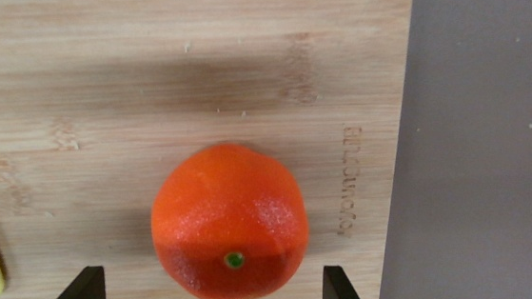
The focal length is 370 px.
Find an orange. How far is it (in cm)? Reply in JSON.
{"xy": [229, 226], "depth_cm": 15.1}
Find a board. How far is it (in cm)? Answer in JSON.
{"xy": [89, 73], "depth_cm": 18.3}
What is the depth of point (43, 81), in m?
0.183
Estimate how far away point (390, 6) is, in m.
0.179
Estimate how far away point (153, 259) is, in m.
0.219
